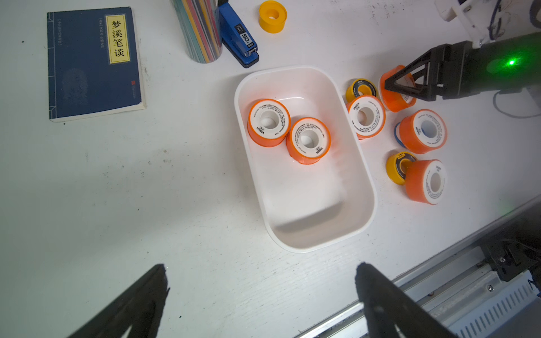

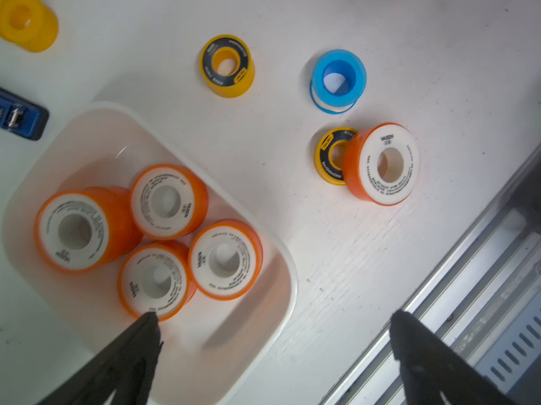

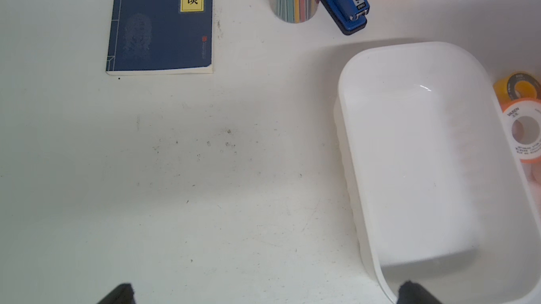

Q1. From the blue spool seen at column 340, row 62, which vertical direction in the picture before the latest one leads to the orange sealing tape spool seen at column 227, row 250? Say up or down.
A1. down

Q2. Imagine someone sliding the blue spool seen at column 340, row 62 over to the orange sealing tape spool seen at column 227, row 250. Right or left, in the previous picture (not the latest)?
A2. left

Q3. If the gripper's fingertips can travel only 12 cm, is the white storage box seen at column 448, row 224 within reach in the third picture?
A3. No.

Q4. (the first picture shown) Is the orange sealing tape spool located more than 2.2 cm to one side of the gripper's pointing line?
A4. No.

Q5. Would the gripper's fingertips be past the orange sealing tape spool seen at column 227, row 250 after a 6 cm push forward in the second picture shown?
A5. No.

